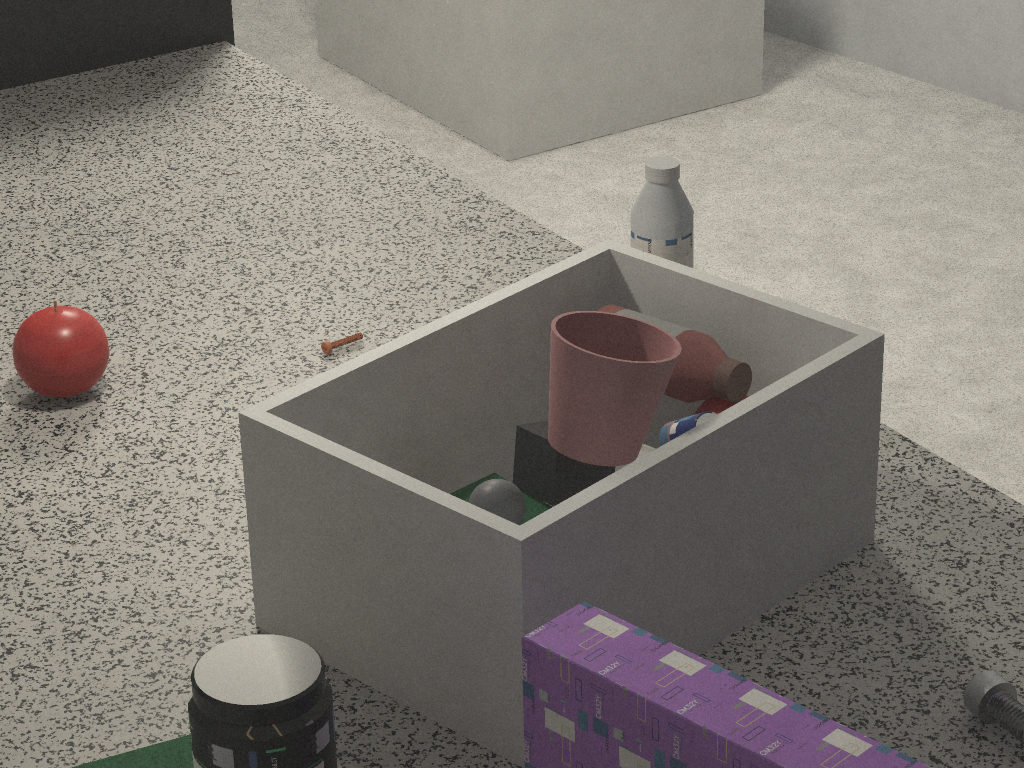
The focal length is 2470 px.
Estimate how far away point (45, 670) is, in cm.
169.8
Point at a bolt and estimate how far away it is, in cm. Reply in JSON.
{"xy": [338, 343], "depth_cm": 213.0}
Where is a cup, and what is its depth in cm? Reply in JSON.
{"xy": [603, 388], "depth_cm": 164.8}
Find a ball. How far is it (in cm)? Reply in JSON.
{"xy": [500, 499], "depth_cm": 167.5}
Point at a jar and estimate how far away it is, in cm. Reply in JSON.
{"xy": [261, 706], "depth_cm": 140.9}
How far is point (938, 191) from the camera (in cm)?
429.2
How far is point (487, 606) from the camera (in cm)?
155.2
